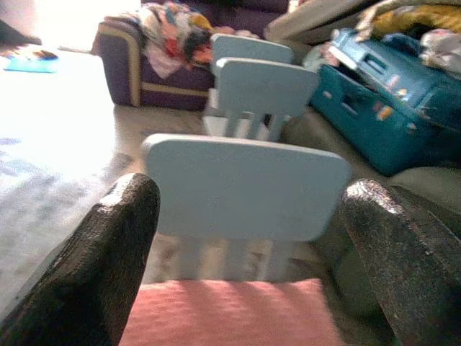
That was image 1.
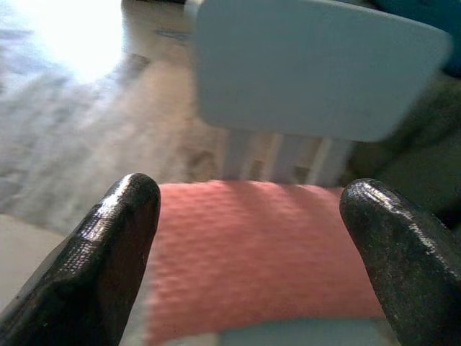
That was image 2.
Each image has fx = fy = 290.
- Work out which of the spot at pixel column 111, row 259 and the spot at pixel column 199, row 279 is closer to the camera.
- The spot at pixel column 111, row 259
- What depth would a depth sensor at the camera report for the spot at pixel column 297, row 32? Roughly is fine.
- 0.37 meters
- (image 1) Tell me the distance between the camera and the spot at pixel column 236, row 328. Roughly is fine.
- 0.50 meters
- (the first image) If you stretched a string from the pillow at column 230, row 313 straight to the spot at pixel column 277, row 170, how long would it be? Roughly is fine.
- 0.27 meters
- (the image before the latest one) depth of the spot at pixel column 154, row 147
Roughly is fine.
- 0.47 meters
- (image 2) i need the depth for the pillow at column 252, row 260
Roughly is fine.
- 0.42 meters
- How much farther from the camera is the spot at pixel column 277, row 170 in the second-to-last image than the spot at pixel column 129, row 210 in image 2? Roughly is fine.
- 0.44 meters
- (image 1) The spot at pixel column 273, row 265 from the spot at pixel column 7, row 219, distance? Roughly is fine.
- 1.01 meters
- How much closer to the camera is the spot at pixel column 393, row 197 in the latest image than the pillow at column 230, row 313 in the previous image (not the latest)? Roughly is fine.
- 0.44 meters
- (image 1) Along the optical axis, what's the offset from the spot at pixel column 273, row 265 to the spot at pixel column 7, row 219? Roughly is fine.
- 0.43 meters
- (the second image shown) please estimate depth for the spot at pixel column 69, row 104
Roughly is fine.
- 1.06 meters
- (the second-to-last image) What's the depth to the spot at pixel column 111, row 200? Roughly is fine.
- 0.08 meters
